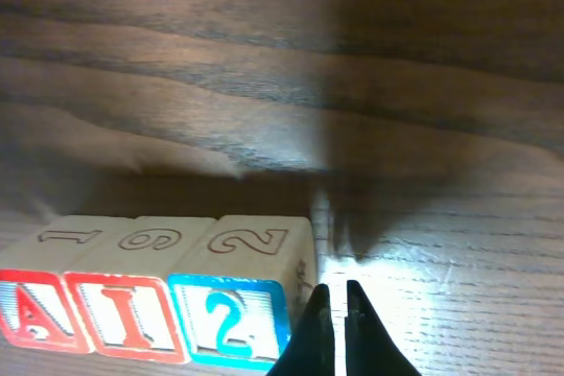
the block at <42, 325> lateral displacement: left by 3 in
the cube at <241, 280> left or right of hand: left
